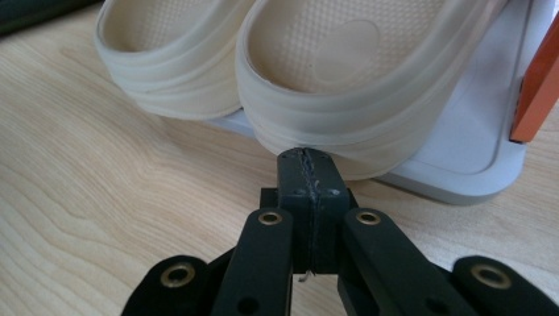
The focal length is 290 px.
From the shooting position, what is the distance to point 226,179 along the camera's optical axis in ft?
0.52

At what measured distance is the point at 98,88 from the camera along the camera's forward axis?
0.22 metres

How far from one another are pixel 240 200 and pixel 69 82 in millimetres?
188

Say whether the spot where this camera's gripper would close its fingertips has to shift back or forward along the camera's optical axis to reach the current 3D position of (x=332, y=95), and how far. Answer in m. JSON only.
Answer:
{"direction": "back", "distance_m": 0.023}

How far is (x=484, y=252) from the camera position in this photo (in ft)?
0.38

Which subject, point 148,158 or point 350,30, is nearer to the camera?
point 350,30

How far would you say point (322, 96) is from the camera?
3.57 inches

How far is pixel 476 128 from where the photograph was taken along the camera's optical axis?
0.13 metres

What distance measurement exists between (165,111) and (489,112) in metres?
0.15

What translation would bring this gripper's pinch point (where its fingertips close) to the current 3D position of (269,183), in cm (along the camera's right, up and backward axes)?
(-1.4, -0.7, -3.9)

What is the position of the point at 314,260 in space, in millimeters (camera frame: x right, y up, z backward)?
(9, -27, -76)

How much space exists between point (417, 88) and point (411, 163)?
0.147 feet

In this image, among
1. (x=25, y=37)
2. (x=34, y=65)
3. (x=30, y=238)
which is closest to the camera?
(x=30, y=238)

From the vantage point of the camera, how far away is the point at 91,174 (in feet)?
0.60

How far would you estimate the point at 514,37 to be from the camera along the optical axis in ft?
0.47

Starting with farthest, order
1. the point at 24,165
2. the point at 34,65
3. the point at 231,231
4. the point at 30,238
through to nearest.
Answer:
1. the point at 34,65
2. the point at 24,165
3. the point at 30,238
4. the point at 231,231

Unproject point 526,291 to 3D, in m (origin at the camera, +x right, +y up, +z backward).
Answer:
(0.043, -0.023, -0.050)

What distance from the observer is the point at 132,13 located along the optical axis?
14.5 centimetres

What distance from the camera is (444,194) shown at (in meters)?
0.12

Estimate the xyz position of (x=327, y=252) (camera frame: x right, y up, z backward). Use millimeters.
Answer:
(13, -25, -76)

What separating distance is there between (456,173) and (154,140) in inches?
6.57

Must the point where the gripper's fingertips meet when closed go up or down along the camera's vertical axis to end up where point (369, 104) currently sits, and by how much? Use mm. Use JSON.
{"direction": "up", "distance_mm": 23}

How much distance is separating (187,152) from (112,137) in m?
0.06

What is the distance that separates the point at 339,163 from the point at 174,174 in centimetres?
10.7

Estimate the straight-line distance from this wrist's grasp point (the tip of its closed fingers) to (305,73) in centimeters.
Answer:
4.5

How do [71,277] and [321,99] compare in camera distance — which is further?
[71,277]

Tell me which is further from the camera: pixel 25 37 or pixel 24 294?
pixel 25 37
